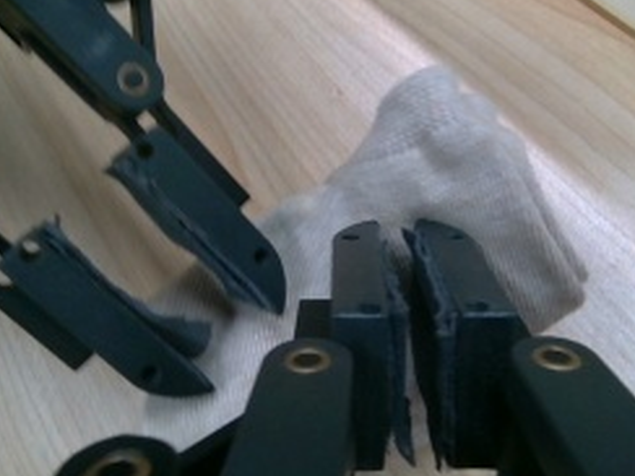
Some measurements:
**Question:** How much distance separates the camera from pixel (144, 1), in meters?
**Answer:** About 0.100m.

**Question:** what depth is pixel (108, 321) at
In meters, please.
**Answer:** Its depth is about 0.097m.

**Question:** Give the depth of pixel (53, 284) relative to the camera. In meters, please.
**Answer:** Approximately 0.094m.

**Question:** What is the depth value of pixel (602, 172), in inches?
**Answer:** Close to 5.3in.

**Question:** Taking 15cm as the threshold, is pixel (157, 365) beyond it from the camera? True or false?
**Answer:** False.

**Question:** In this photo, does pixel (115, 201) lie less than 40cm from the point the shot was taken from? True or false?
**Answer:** True.

